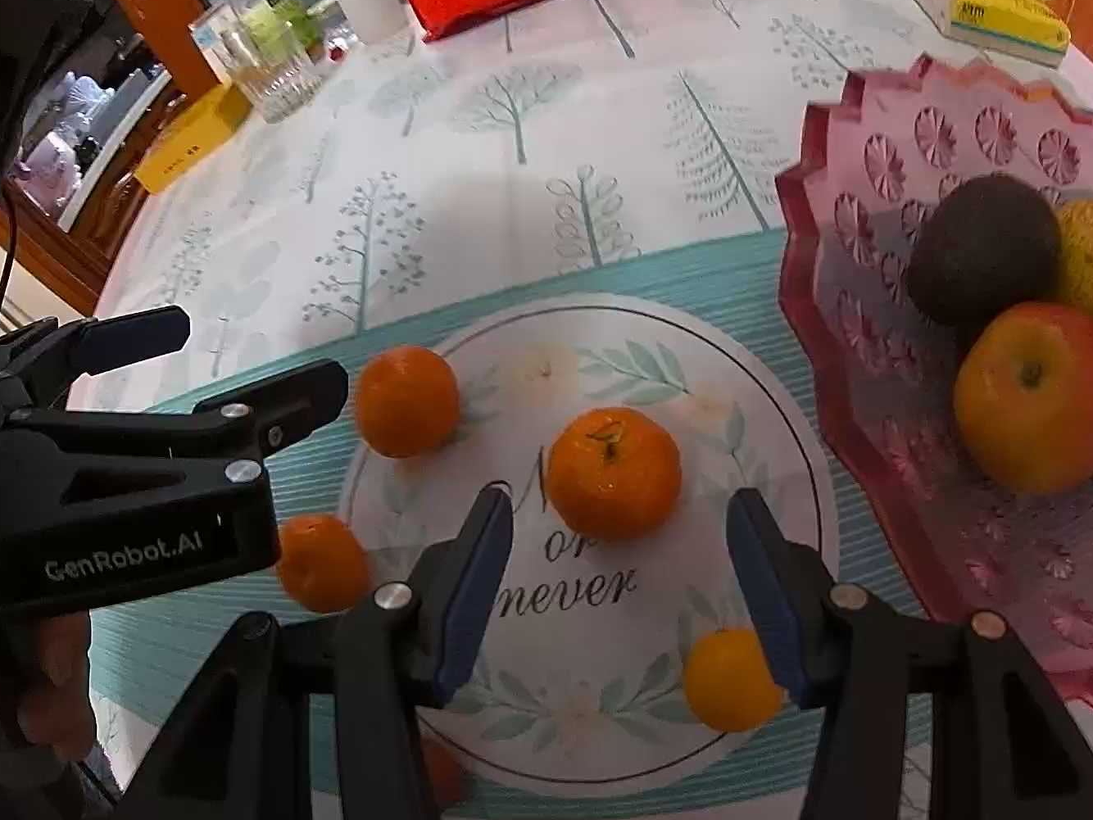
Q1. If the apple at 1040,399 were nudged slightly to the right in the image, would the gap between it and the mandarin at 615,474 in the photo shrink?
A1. No

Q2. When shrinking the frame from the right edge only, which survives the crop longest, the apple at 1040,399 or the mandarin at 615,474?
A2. The mandarin

